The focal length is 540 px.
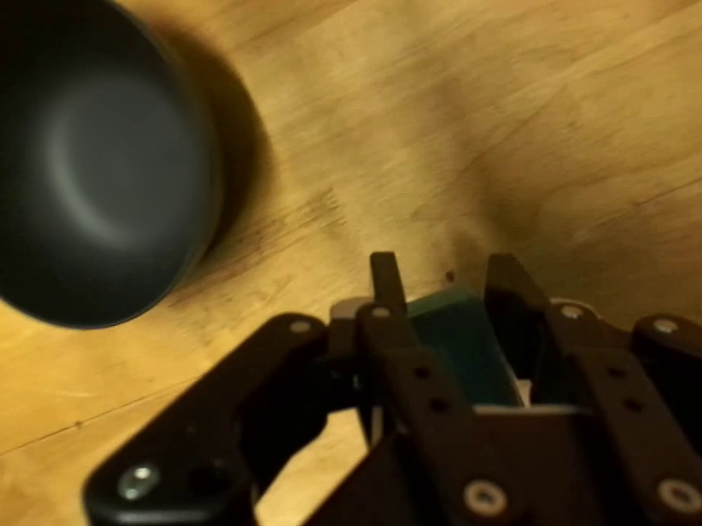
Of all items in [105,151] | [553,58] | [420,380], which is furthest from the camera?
[105,151]

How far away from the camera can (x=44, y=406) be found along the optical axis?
38.1 centimetres

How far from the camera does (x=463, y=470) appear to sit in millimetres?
71

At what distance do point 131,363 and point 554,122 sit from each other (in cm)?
29.4

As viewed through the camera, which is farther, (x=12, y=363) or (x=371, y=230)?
(x=12, y=363)

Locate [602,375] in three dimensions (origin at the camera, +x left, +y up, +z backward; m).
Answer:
(-0.045, -0.020, -0.096)

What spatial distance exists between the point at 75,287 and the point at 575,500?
308 millimetres

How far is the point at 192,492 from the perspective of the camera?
0.08 m

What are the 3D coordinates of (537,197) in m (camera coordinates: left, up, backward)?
(-0.094, 0.033, -0.270)

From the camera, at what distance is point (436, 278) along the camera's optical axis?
291mm

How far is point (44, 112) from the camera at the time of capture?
0.33m

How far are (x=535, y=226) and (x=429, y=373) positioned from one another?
198mm

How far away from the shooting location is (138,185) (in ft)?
1.07

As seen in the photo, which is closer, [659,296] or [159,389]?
[659,296]

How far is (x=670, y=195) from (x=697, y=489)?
8.87 inches

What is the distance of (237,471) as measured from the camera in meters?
0.08

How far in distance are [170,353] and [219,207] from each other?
0.383 ft

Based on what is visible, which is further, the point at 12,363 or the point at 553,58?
the point at 12,363

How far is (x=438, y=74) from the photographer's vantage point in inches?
10.70

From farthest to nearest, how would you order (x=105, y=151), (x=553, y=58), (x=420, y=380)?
(x=105, y=151)
(x=553, y=58)
(x=420, y=380)

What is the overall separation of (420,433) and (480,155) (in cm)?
21.7

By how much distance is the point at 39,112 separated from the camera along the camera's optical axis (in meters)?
0.33

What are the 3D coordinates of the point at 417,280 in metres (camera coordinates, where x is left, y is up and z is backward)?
(-0.037, -0.010, -0.294)
